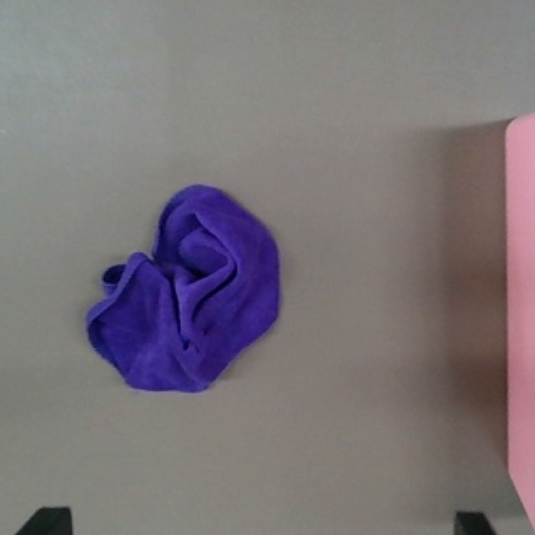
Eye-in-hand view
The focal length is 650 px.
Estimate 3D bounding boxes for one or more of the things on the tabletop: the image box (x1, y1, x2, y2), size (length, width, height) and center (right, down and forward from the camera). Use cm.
purple cloth: [87, 186, 279, 393], [15.8, 11.5, 5.1], [-6.1, 2.6, 48.8] cm

